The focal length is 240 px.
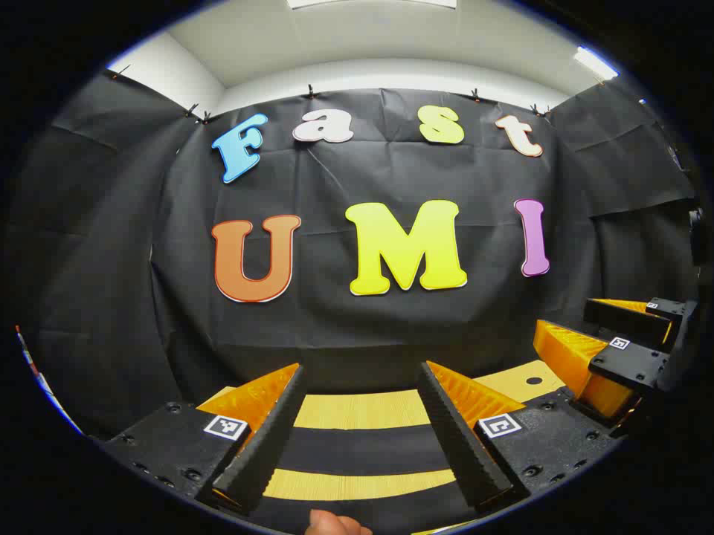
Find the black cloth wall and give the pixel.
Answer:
[113,259]

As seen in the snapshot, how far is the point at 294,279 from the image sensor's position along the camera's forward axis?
0.669m

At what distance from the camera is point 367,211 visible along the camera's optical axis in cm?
66.1

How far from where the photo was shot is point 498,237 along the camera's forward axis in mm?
649

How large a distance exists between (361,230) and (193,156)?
823 mm

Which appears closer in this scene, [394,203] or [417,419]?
[417,419]

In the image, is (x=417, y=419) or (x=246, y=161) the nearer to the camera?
(x=417, y=419)

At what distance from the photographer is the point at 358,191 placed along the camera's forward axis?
675 mm

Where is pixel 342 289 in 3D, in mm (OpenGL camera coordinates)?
(-40, -69, -652)

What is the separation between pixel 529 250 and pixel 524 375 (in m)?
0.443

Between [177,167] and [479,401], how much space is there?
1183 mm

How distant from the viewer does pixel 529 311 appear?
0.601 meters

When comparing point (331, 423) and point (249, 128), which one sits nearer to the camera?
point (331, 423)

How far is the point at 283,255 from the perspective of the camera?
0.674 meters

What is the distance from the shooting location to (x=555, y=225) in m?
0.561

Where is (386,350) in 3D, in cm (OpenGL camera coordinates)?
(8.2, -26.6, -63.0)

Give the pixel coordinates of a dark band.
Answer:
(358, 450)

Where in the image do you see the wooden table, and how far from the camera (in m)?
[358, 411], 0.481 m

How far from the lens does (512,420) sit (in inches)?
2.25

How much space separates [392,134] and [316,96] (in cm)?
38.8
